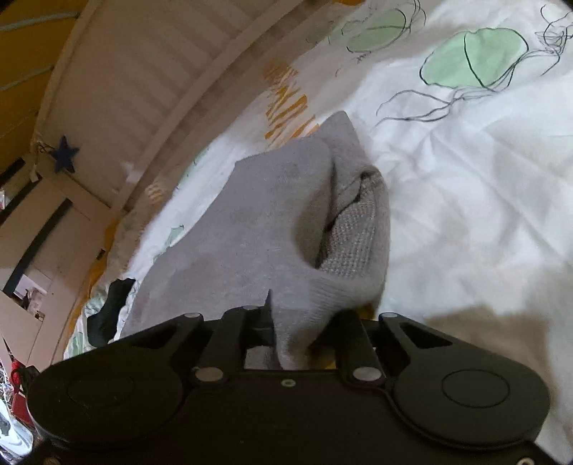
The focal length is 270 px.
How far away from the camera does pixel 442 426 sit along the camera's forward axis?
0.036m

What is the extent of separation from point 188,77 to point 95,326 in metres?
1.058

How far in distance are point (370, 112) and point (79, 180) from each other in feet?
5.736

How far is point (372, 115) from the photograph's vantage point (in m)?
0.209

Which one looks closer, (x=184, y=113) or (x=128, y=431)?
(x=128, y=431)

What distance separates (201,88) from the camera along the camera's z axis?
983 mm

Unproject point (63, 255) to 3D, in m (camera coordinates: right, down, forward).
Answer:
(-1.203, 0.092, 1.036)

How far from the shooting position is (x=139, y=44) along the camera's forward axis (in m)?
0.823

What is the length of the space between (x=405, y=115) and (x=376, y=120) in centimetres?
3.4

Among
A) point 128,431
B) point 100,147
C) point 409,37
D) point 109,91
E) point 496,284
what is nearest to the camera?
point 128,431

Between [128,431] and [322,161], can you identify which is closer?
[128,431]

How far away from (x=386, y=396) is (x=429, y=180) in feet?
0.363

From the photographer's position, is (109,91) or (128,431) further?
(109,91)

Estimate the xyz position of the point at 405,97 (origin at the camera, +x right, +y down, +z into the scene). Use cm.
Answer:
(9.4, -11.4, 18.1)

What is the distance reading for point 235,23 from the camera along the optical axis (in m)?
0.824

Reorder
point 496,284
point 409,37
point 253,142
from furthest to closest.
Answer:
point 253,142 > point 409,37 > point 496,284

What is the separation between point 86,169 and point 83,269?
1.973 feet

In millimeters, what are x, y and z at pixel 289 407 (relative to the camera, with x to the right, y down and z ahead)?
(0, 35, 47)

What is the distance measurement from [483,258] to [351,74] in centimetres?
31.0

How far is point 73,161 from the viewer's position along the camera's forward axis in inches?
45.59

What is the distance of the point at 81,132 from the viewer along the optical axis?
41.66 inches

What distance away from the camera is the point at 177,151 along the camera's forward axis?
46.47 inches

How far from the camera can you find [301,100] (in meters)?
0.392
